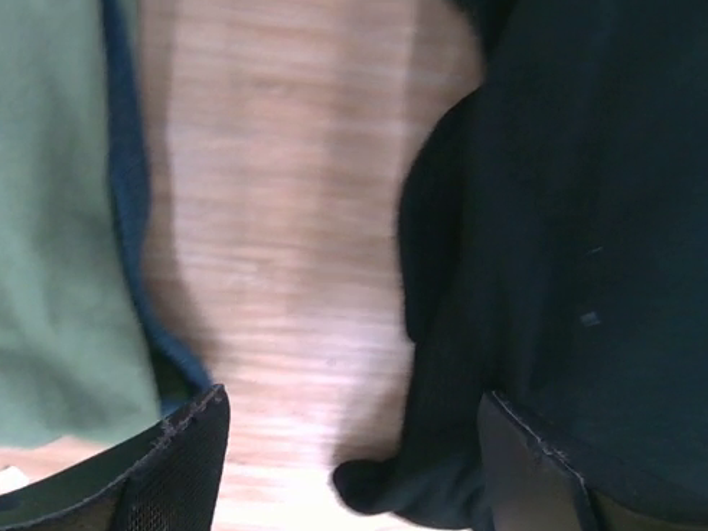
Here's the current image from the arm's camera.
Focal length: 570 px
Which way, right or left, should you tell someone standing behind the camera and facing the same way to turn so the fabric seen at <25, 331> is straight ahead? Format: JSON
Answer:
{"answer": "left"}
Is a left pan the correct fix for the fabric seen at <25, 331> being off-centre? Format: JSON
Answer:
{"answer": "yes"}
